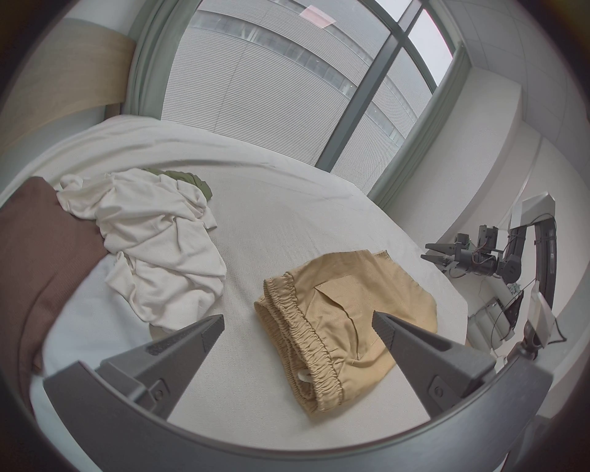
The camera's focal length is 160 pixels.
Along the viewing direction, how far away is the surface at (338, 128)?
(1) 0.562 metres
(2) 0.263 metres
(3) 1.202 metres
3
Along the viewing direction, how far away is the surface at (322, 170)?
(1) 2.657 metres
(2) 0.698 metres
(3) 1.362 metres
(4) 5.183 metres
3
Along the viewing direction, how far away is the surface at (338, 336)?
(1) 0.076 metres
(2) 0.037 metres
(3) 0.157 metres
3
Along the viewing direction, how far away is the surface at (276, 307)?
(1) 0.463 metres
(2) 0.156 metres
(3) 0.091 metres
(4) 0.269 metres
2
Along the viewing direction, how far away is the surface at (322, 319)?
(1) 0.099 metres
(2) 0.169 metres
2
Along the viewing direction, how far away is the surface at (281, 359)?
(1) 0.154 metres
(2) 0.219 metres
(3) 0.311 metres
1
